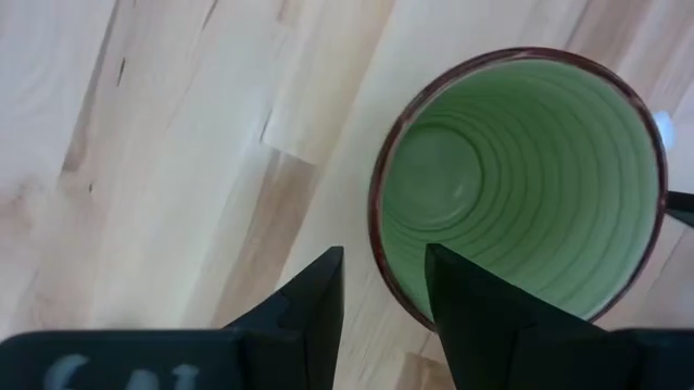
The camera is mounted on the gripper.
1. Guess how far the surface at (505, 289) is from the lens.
73 mm
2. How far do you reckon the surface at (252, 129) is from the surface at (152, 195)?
67 mm
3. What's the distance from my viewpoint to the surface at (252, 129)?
193 mm
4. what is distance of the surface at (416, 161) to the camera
195 mm
